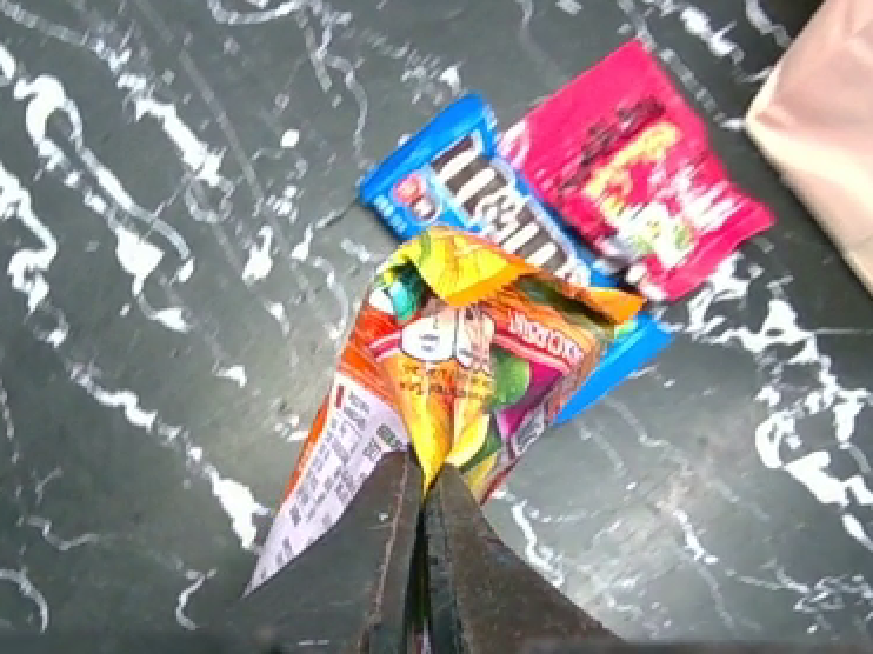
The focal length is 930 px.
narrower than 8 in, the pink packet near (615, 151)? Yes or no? yes
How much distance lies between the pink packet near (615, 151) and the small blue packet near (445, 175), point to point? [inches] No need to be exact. 3 in
